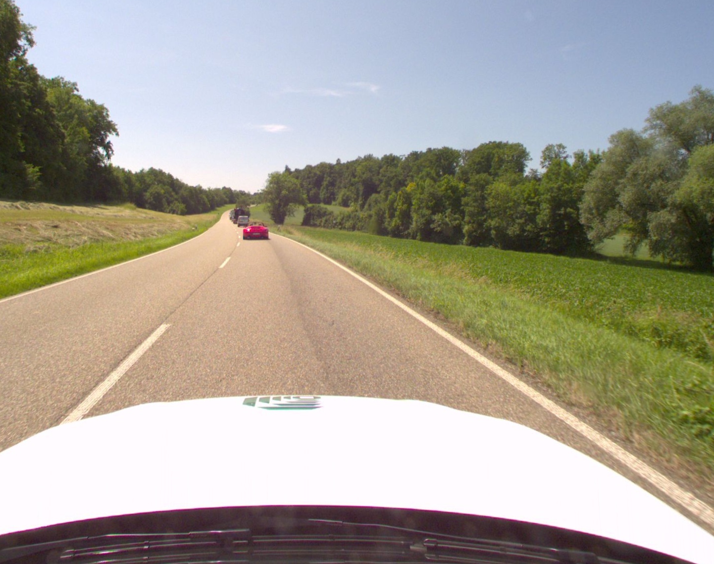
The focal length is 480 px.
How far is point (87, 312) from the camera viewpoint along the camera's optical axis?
7.52 m

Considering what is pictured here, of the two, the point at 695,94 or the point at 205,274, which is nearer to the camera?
the point at 205,274

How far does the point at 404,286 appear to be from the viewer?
10129 millimetres

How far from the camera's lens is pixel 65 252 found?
17356mm

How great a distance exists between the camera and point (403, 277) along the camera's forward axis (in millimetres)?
11596

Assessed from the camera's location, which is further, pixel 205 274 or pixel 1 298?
pixel 205 274

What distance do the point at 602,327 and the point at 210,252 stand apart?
17003 millimetres

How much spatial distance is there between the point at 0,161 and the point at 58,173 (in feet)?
60.4

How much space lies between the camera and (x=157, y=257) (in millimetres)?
18478

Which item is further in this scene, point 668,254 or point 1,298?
point 668,254

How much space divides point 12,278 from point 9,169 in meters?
40.9

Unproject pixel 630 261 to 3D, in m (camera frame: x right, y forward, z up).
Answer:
(41.81, 85.42, 3.87)

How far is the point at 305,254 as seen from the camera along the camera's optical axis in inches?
796

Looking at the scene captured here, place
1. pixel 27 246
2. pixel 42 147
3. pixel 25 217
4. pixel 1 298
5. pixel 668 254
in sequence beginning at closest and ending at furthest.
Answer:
pixel 1 298, pixel 27 246, pixel 25 217, pixel 42 147, pixel 668 254

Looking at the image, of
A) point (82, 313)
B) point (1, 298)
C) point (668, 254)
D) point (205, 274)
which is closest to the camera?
point (82, 313)

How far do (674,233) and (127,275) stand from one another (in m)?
73.5

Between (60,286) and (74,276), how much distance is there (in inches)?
85.9

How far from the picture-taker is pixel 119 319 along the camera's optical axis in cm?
709

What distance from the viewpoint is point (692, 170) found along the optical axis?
70.7 metres

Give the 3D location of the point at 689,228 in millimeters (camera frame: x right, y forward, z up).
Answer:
(40706, 68593, 7354)

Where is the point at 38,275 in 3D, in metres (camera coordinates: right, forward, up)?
(-8.42, 11.47, 0.11)

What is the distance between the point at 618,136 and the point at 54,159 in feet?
264

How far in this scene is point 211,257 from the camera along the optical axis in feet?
60.9
